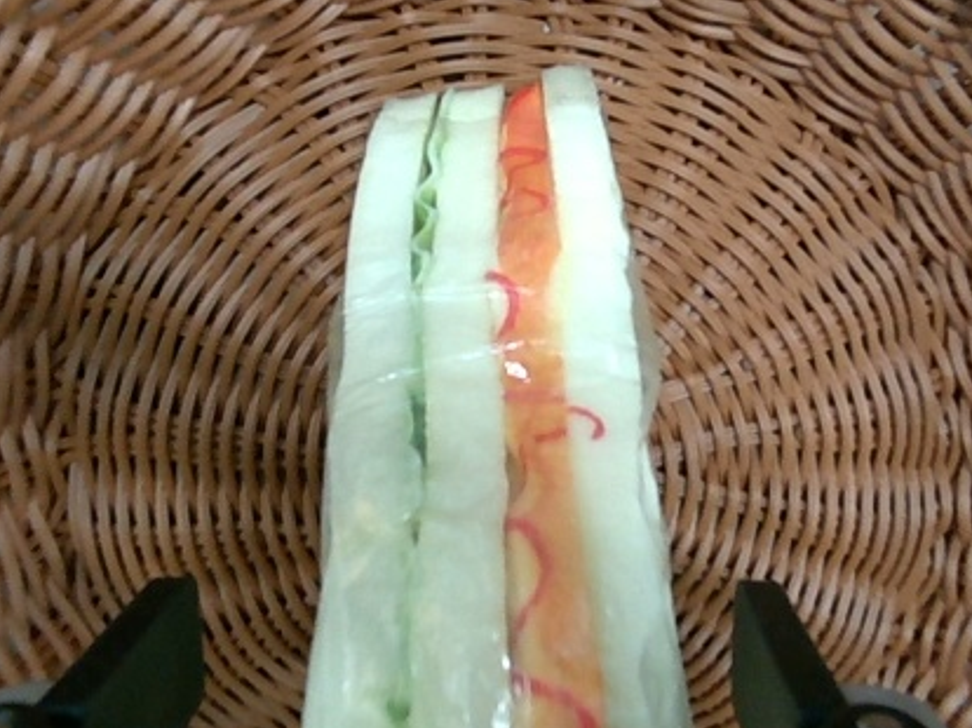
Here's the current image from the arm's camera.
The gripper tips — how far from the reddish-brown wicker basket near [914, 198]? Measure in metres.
0.138 metres
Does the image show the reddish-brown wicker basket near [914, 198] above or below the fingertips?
above
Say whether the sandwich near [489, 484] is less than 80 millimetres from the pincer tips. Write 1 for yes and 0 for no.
1
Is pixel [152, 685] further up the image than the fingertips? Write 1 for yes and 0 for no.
0
